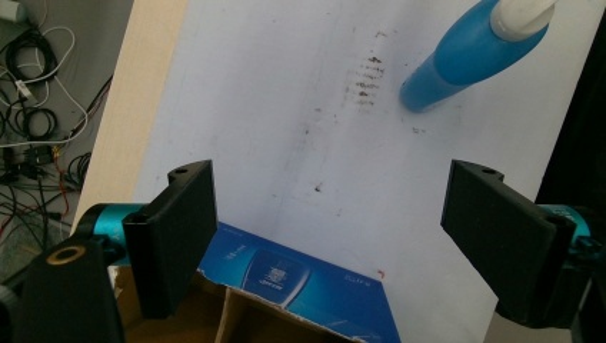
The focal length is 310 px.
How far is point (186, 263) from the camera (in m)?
0.08
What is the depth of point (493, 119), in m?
0.38
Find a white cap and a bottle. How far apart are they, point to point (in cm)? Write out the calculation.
White cap: at (520, 17), depth ≈ 19.8 cm
Bottle: at (499, 30), depth ≈ 20.9 cm
Difference across the image ≈ 0.7 cm
Depth difference = 20.9 − 19.8 = 1.1 cm
Total distance = √(difference across the image² + depth difference²) = √(0.7² + 1.1²) = 1.3 cm
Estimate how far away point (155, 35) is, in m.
0.45
